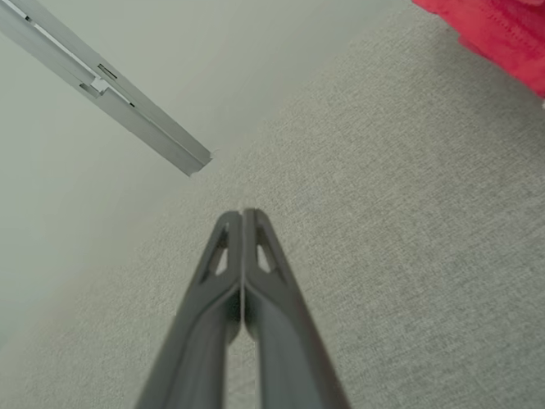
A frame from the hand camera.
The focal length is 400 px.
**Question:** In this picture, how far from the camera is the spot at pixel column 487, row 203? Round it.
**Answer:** Roughly 20cm from the viewpoint.

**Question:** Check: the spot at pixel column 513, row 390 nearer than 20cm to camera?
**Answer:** yes

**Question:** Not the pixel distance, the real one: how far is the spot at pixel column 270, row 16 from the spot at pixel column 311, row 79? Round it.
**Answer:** Roughly 30cm.

